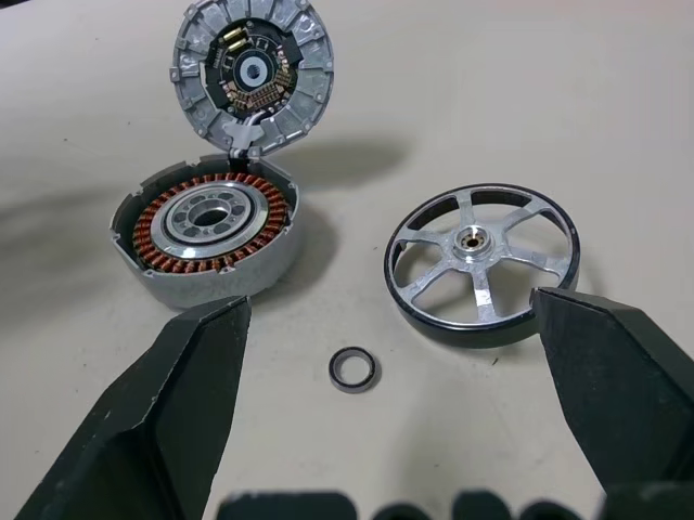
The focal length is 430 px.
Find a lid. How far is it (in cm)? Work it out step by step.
Pixel: (252, 70)
Endpoints: (170, 78), (332, 78)
Size in pixels = 332 - 170 = 162 px
Actual size ≈ 8.8 cm
Distance = focal length × actual size / size in pixels = 430 × 8.8 / 162 = 23.4 cm
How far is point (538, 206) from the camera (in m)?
0.193
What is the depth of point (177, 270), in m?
0.194
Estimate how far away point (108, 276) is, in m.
0.225
